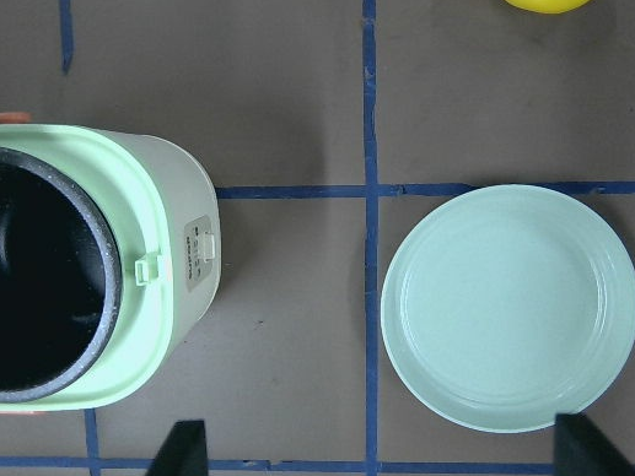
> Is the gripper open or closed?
Open
> How far does the side label located at 199,255 sit from the surface at 455,329 in meters? Round it. Leave out the unit.
0.22
> From the camera, how far is the side label located at 199,255 in meters? Round it. Leave out the unit.
0.38
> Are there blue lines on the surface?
Yes, blue lines cross the surface.
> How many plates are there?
One plate
